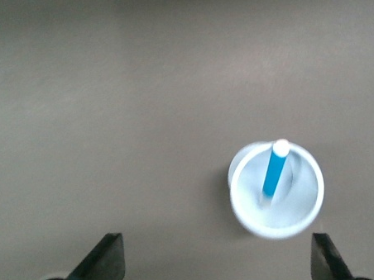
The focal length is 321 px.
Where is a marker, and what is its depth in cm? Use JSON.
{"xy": [274, 172], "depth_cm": 31.0}
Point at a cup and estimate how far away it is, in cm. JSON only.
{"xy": [300, 205], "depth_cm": 34.2}
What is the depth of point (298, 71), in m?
0.410
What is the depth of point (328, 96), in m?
0.413
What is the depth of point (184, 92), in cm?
39.6
